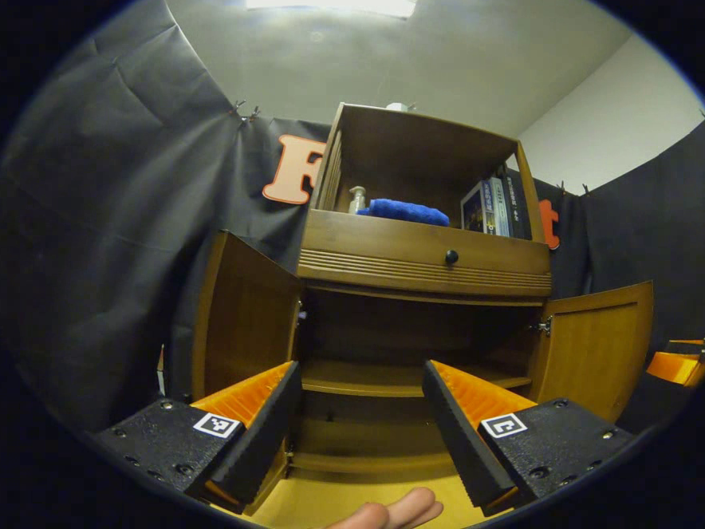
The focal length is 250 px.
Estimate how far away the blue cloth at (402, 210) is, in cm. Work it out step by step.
Physical size ≈ 17.1 cm
Opposite edges: (369, 206), (447, 217)
Apparent size = √((447 − 369)² + (217 − 206)²) = 79 px
Depth = focal length × physical size / apparent size = 250 × 17.1 / 79 = 54.1 cm
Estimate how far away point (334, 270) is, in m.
0.438
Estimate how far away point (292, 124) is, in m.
0.937
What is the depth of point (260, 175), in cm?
85.5
